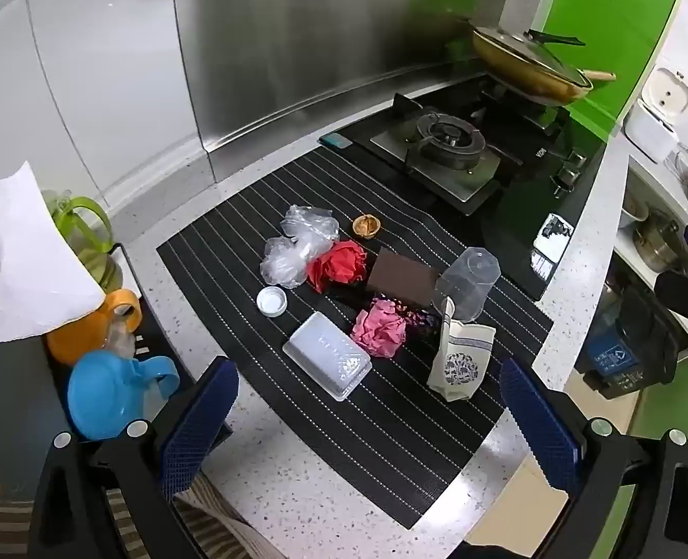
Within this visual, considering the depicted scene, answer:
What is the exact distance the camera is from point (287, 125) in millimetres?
457

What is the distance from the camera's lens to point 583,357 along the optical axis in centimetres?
102.2

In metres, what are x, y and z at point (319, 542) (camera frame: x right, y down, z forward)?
(-0.029, 0.243, 0.218)

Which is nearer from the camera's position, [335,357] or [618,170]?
[335,357]

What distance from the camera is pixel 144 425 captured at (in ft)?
0.214

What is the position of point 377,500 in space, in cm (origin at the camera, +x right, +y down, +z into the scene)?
(2.7, 20.6, 24.2)

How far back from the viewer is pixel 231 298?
342 mm

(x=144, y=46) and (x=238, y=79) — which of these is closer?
(x=144, y=46)

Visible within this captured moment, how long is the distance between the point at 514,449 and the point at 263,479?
0.255m

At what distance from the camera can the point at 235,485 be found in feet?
0.794

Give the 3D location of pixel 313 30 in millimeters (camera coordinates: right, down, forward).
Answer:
(-53, -363, 357)

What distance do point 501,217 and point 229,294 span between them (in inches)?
15.06

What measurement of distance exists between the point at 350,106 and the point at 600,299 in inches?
52.37

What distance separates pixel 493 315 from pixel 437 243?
0.384 feet

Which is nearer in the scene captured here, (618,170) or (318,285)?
(318,285)

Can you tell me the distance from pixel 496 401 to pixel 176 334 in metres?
0.356

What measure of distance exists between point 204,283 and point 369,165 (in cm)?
29.1

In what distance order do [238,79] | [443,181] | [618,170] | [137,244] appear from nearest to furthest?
[238,79] → [137,244] → [443,181] → [618,170]

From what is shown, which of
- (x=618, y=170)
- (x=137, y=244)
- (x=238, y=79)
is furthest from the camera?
(x=618, y=170)

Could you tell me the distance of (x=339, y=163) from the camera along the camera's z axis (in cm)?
46.4

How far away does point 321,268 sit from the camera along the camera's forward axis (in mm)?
329

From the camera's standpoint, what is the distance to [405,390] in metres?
0.299

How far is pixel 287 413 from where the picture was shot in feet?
0.929
